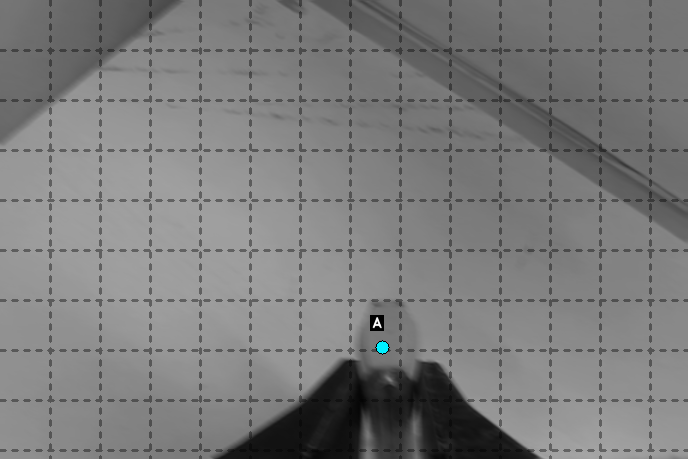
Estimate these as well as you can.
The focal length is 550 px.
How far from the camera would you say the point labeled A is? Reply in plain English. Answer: Along the camera's viewing axis, the point labeled A is 5.3 in out.
